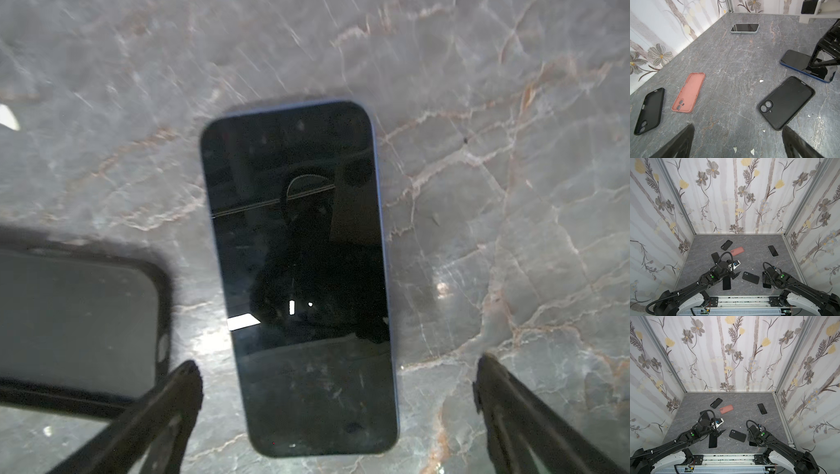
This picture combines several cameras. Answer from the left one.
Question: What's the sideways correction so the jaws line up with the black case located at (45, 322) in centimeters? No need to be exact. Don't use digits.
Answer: Fourteen centimetres left.

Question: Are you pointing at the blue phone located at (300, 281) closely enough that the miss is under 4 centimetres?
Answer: Yes.

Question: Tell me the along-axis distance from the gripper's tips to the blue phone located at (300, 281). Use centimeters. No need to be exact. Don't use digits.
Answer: Three centimetres.

